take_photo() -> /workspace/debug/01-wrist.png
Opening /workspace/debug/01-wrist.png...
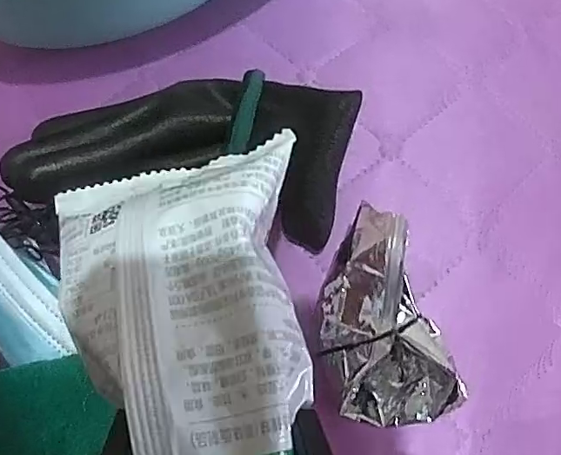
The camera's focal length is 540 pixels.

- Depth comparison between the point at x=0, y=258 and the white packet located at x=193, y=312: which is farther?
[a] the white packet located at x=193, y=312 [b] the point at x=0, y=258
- b
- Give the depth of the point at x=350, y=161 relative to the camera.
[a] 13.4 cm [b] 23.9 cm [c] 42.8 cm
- b
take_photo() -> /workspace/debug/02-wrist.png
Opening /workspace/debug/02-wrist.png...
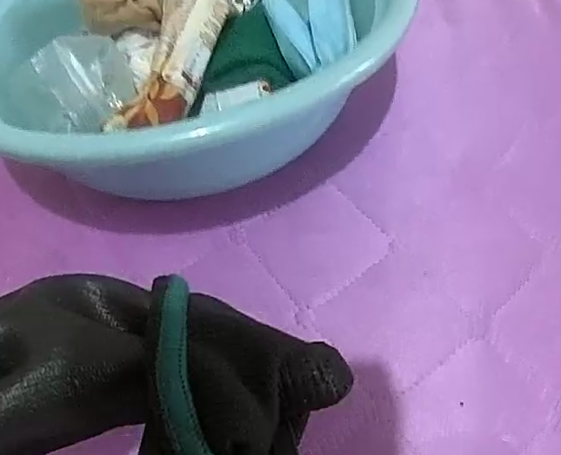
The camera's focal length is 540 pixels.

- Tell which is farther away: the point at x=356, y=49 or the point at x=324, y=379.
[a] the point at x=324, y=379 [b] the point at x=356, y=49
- b
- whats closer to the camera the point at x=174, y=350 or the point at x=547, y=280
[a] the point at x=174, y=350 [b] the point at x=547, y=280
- a
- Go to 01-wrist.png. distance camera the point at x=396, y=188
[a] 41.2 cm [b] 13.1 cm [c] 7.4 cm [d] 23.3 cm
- d
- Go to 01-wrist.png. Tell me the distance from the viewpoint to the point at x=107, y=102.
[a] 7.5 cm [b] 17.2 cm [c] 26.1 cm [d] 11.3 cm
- c
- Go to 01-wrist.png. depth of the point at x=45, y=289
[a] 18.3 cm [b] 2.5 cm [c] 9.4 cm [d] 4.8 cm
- a
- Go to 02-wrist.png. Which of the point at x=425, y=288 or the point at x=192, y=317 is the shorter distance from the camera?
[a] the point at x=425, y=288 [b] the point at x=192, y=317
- b
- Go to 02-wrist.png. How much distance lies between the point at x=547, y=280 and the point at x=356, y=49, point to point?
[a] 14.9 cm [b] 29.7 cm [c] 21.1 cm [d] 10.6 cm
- a
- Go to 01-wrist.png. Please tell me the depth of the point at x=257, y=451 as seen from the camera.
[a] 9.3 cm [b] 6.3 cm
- a
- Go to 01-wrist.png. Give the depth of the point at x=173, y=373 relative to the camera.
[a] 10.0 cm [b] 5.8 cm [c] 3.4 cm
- a
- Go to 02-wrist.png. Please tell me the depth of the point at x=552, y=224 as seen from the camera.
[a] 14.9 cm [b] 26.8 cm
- b
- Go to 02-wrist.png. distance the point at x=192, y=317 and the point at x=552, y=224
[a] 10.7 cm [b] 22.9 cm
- b
